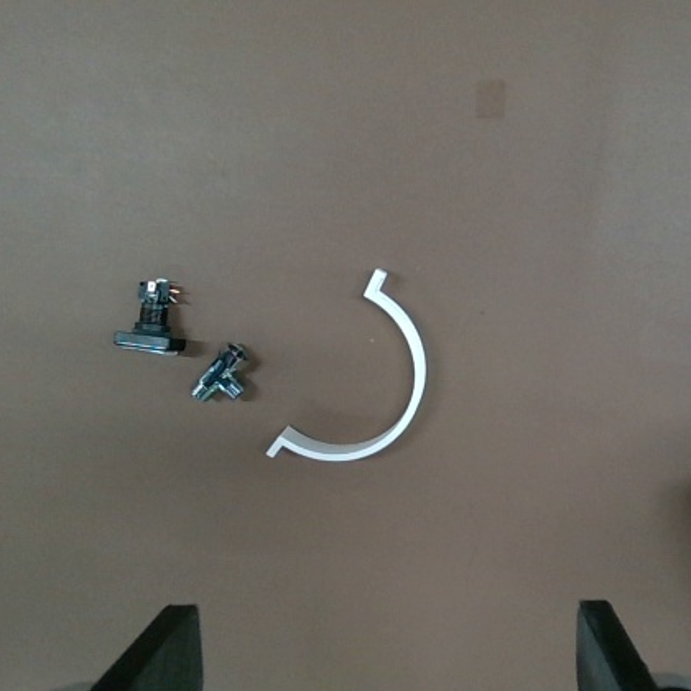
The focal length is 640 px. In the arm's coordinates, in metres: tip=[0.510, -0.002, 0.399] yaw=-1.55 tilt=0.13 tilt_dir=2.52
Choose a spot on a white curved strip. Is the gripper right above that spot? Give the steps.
White curved strip: at (293, 441)
Going straight down, the gripper lands at: (458, 355)
Error right in the image: about -0.149 m
Error up in the image: about -0.076 m
Image right, in the arm's axes = (cos(yaw), sin(yaw)) = (cos(-1.55), sin(-1.55)) = (0.021, -1.000)
Image up, in the arm's axes = (-sin(yaw), cos(yaw)) = (1.000, 0.021)
Move = error right * image right + error up * image up = -0.149 * (0.021, -1.000) + (-0.076) * (1.000, 0.021) = (-0.079, 0.147) m
New position = tip + move = (0.510, -0.002) + (-0.079, 0.147) = (0.431, 0.145) m
Distance to move = sqrt((-0.079)^2 + 0.147^2) = 0.167 m
Lined up (within 0.02 m)? 0.167 >= 0.02, so no
